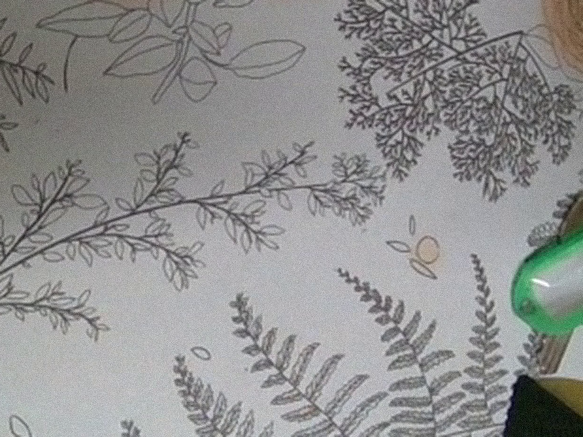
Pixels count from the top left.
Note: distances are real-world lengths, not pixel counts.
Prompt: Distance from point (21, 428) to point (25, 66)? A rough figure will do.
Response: Roughly 8 centimeters

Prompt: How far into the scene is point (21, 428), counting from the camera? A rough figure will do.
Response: Roughly 15 centimeters

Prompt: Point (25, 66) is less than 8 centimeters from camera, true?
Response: No

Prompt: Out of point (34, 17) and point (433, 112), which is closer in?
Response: Point (34, 17)

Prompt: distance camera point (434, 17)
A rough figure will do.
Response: Roughly 20 centimeters

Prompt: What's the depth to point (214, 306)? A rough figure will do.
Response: Roughly 17 centimeters

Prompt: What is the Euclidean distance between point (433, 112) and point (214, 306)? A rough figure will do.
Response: Roughly 8 centimeters

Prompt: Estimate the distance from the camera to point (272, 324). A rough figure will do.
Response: Roughly 18 centimeters

